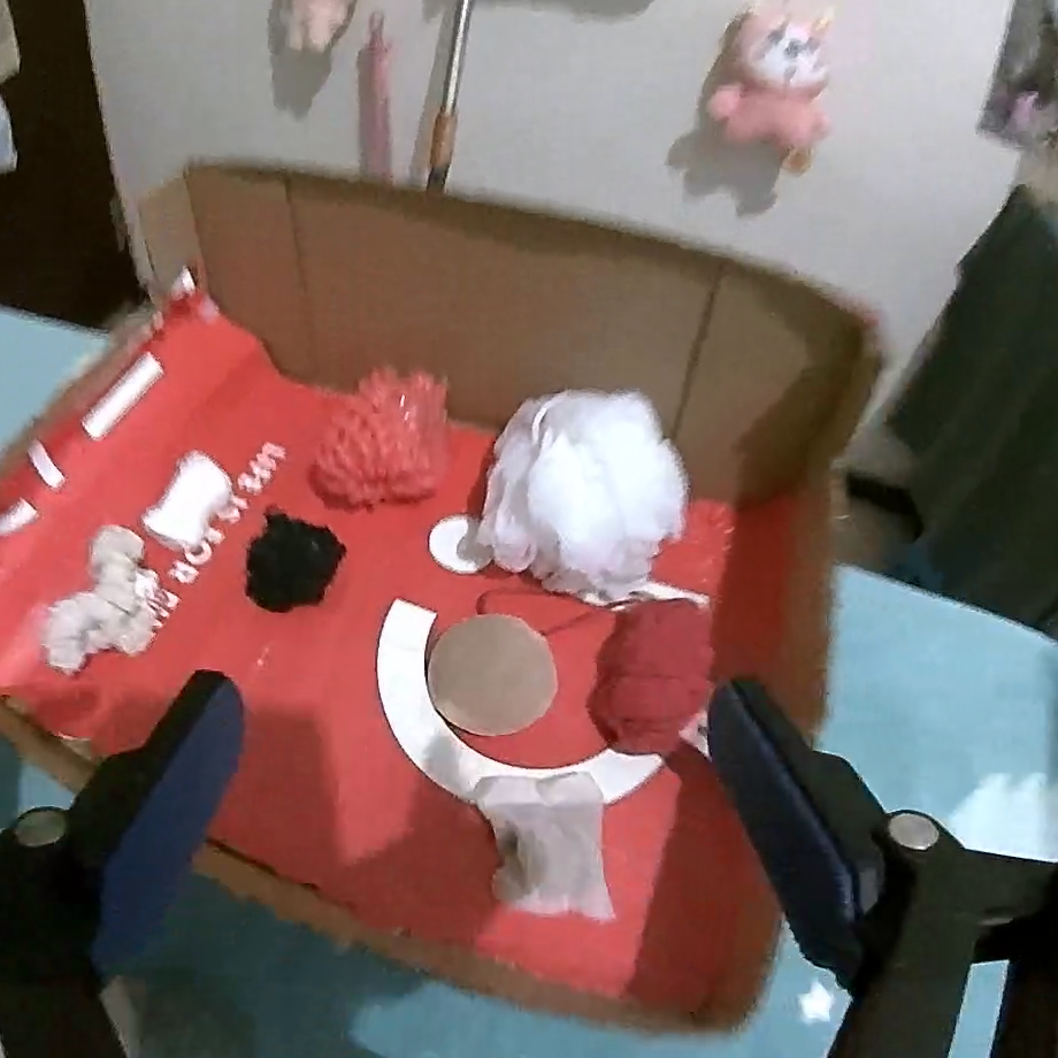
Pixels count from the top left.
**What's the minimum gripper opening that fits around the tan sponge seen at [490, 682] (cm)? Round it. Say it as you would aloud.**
Five centimetres

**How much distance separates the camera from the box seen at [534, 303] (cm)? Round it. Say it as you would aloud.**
Thirty-two centimetres

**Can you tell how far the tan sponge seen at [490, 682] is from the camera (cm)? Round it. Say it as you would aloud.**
Twenty-eight centimetres

